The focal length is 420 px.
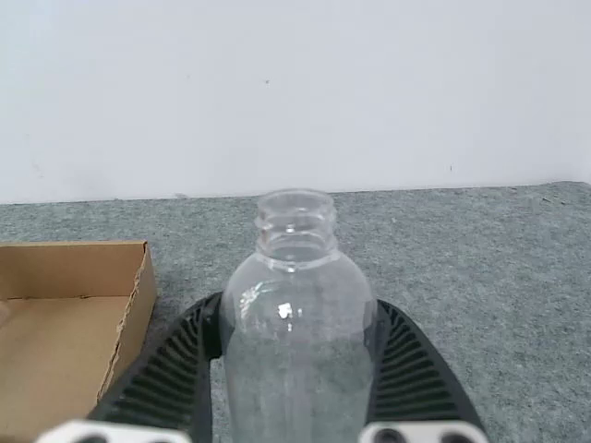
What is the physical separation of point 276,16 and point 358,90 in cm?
11.7

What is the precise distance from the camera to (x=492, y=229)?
47.2cm

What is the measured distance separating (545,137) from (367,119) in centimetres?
23.3

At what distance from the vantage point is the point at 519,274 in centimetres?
40.6

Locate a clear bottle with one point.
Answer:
(295, 323)

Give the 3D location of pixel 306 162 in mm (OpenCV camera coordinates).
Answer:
(2, -72, 505)

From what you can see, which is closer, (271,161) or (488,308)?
(488,308)

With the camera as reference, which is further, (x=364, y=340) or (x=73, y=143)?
(x=73, y=143)

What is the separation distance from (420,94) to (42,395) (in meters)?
0.449

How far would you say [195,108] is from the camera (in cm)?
45.3

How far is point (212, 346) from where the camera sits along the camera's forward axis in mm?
116

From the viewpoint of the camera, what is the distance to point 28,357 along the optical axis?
297 mm

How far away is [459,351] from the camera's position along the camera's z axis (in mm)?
322

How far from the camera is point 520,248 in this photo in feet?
1.450

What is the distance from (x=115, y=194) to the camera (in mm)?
489

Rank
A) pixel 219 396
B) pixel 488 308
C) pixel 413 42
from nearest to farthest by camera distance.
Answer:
pixel 219 396
pixel 488 308
pixel 413 42

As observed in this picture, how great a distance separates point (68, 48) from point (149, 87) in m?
0.079

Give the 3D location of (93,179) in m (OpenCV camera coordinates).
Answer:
(-0.240, -0.049, 0.476)

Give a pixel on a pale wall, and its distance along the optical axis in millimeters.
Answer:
(295, 92), 459 millimeters
